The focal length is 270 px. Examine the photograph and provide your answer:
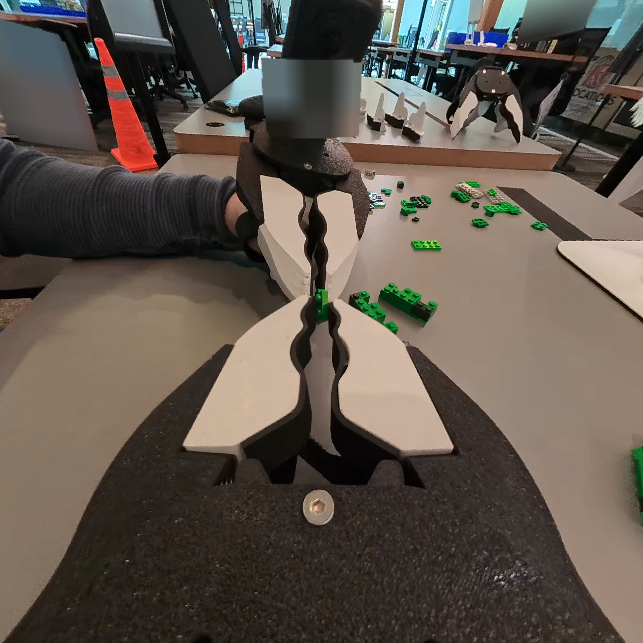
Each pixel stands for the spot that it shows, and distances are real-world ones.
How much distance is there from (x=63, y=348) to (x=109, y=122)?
404.9cm

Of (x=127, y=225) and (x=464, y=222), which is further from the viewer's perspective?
(x=464, y=222)

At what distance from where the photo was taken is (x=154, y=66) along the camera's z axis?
10.246 ft

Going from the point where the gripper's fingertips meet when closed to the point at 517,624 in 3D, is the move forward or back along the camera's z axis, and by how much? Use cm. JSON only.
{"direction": "back", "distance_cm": 10.5}

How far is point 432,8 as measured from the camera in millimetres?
4978

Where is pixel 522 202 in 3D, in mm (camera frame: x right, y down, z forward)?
(323, -191, 433)

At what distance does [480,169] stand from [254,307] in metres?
0.560

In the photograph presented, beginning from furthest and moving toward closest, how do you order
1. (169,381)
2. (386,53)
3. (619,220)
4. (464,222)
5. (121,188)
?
1. (386,53)
2. (619,220)
3. (464,222)
4. (121,188)
5. (169,381)

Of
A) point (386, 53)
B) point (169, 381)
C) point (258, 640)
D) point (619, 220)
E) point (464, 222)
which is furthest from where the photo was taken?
point (386, 53)

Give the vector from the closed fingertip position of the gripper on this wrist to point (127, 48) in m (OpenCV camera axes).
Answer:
(-0.351, -0.484, 0.344)

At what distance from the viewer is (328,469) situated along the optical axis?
0.499 feet

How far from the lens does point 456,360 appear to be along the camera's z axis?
8.27 inches

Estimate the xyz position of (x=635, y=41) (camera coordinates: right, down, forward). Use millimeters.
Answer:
(2560, -2284, 2202)

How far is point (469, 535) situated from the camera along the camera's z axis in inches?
1.81

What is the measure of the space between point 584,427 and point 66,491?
307 mm

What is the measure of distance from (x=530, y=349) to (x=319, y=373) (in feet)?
0.579

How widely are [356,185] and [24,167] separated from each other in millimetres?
286

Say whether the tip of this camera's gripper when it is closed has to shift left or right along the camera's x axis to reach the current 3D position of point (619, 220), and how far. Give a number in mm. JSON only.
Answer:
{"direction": "right", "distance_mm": 451}

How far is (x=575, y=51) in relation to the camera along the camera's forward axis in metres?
2.286

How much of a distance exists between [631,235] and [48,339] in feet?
2.206

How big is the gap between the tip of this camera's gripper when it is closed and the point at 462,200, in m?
0.390

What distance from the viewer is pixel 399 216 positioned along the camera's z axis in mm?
373

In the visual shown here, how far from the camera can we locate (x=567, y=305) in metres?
0.263

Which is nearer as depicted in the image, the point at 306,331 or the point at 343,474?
the point at 306,331

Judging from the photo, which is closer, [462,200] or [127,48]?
[462,200]

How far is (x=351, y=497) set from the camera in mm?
51

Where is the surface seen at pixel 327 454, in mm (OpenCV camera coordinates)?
(3, 78, 157)
